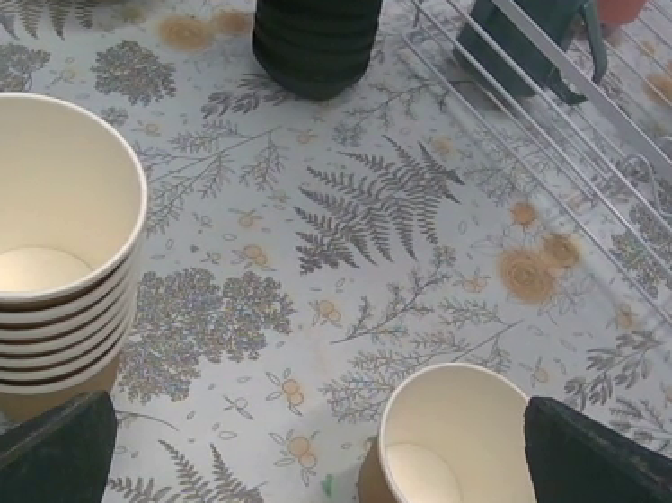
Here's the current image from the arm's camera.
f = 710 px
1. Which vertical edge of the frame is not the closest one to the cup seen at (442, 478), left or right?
left
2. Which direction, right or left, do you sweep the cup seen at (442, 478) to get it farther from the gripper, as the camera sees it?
right
